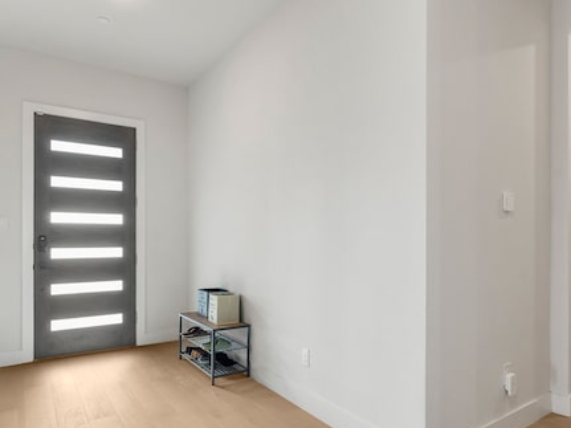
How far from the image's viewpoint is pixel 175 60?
14.9 feet

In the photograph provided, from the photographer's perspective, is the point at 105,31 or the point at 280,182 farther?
the point at 105,31

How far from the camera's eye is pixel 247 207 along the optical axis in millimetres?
3810

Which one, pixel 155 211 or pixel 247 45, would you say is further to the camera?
pixel 155 211

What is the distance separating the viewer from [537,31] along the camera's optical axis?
271 cm

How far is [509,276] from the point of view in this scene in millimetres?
2420

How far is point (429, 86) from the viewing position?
2077 millimetres

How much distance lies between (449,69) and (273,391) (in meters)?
2.57

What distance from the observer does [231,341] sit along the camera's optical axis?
385 centimetres

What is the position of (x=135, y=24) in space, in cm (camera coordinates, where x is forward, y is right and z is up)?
(386, -123, 158)

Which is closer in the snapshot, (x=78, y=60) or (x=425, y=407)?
(x=425, y=407)

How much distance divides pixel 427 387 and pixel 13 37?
4.55 metres

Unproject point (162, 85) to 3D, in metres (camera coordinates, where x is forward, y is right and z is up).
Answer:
(5.15, -1.37, 1.45)

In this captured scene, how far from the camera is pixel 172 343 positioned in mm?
4876

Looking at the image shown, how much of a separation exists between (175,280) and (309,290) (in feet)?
8.55

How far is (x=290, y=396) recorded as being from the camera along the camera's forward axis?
3028mm

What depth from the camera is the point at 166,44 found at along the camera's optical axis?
4190 mm

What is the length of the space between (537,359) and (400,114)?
73.1 inches

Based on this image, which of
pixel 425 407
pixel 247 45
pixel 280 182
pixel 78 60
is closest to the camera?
pixel 425 407

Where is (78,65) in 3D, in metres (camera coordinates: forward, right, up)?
(4.74, -2.08, 1.50)

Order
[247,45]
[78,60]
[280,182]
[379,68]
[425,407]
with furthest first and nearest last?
1. [78,60]
2. [247,45]
3. [280,182]
4. [379,68]
5. [425,407]

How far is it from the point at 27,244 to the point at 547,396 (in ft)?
15.3

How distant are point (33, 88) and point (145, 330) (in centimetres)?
267
